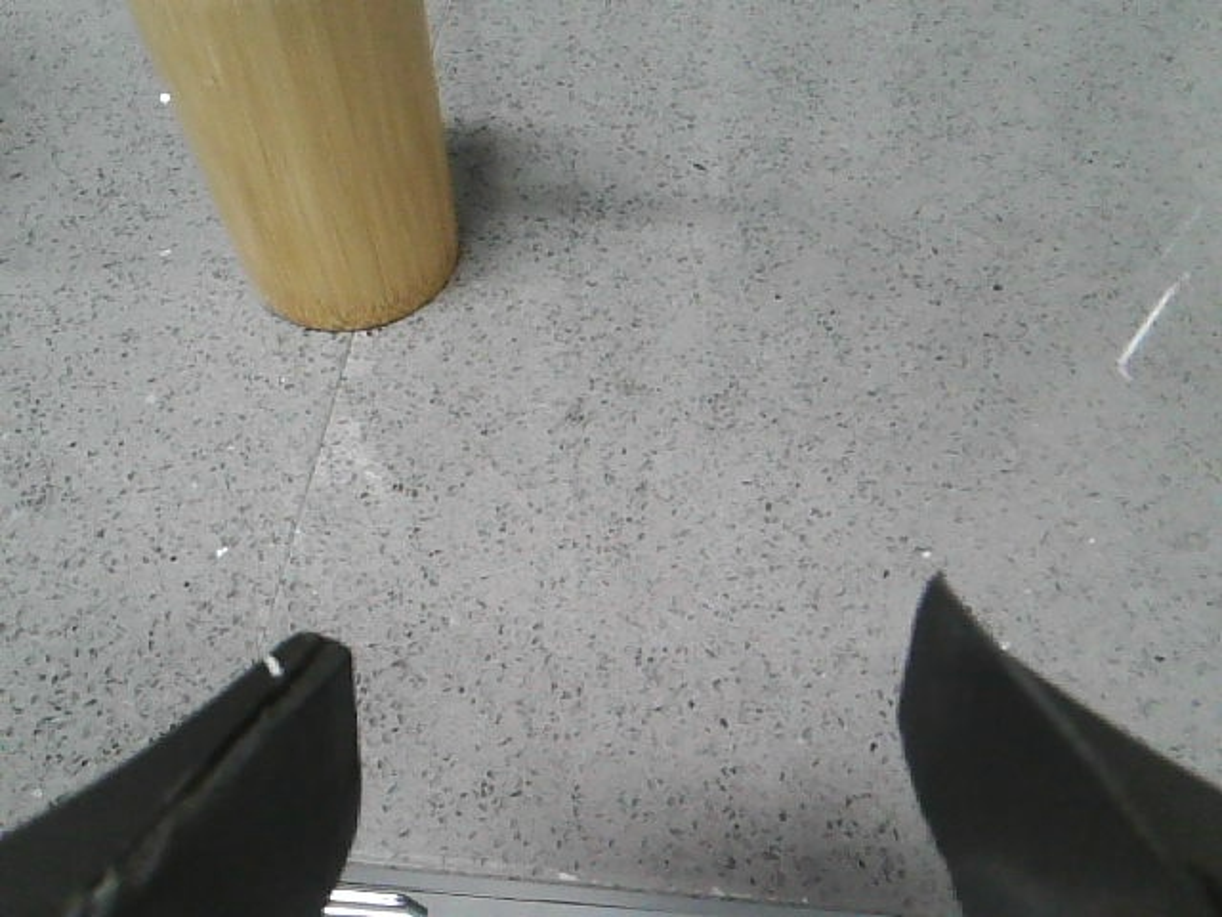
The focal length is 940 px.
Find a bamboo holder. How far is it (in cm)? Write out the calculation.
Location: (308, 106)
Edges: (204, 171), (442, 134)
Size in the image = √((442 - 204)² + (171 - 134)²) = 241 px
Physical size ≈ 7.4 cm
Depth = focal length × physical size / size in the image = 940 × 7.4 / 241 = 28.9 cm
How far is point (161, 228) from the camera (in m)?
0.37
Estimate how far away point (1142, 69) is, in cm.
43.1
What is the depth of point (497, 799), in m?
0.26
